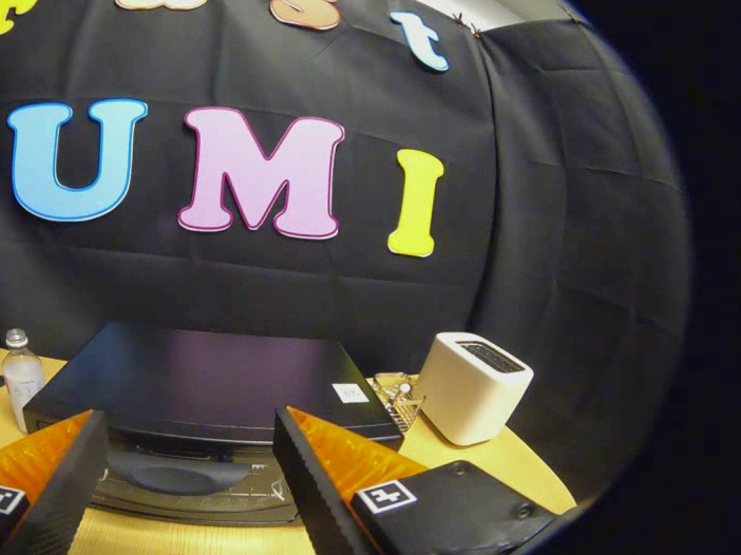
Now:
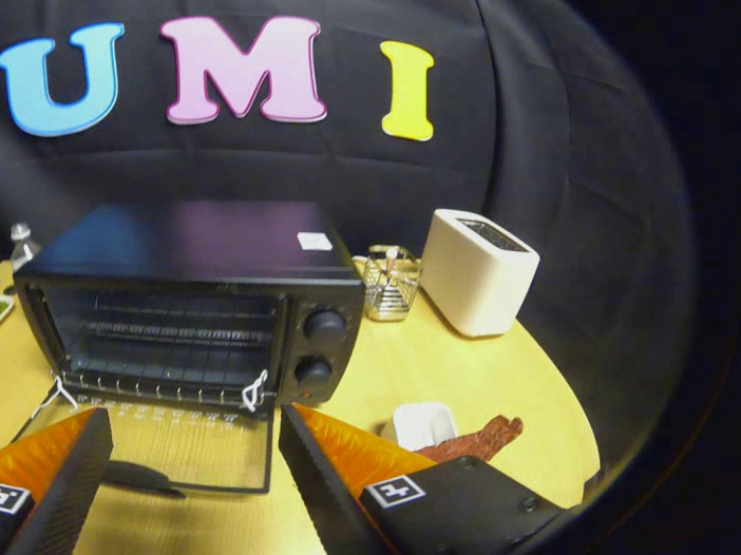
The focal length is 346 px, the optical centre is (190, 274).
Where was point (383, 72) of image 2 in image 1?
[396, 184]
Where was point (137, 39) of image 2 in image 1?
[159, 124]
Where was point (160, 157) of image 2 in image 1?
[163, 264]
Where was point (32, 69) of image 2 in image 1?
[43, 137]
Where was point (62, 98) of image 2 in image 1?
[70, 179]
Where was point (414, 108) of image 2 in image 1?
[419, 222]
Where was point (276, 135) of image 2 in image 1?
[284, 251]
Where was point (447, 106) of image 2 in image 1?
[449, 217]
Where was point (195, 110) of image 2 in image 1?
[208, 217]
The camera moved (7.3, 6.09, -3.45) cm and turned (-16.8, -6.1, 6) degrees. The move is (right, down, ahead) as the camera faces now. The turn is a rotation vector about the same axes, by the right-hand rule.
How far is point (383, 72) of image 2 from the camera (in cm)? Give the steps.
In image 1: (396, 184)
Lens distortion: too large to triangulate
Estimated depth ≈ 58.8 cm
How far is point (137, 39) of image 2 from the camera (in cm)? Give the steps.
In image 1: (159, 124)
Lens distortion: too large to triangulate
Estimated depth ≈ 59.5 cm
